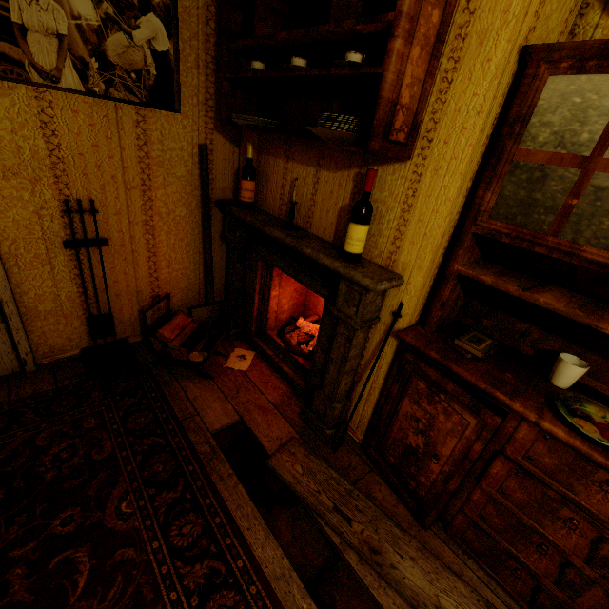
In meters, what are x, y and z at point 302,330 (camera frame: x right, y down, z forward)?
(-0.02, 0.24, 2.74)

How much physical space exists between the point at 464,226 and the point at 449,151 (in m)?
0.34

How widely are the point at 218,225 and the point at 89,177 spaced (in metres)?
0.96

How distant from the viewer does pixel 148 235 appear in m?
2.35

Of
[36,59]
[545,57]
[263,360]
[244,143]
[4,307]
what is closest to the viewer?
[545,57]

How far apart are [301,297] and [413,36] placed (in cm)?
212

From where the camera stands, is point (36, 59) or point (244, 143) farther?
point (244, 143)

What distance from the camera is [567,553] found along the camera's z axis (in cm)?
124

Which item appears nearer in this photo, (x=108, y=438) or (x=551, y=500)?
(x=551, y=500)

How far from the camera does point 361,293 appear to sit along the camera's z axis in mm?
1615

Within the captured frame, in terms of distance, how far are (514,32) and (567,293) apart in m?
1.06

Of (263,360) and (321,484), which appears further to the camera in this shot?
(263,360)

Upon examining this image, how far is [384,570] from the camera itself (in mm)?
1456

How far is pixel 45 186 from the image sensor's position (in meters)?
1.84

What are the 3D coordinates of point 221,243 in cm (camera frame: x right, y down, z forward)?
(-76, -56, 278)

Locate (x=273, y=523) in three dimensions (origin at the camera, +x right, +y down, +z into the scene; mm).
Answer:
(-164, 1163, 1615)

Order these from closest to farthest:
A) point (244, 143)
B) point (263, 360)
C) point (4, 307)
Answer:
1. point (4, 307)
2. point (244, 143)
3. point (263, 360)

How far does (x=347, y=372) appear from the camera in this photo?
1923 millimetres

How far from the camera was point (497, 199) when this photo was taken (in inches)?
51.4

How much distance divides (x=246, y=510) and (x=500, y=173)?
80.0 inches

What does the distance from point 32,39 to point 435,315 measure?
252cm

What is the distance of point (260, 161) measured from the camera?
2.32 meters

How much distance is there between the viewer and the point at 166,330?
240 cm
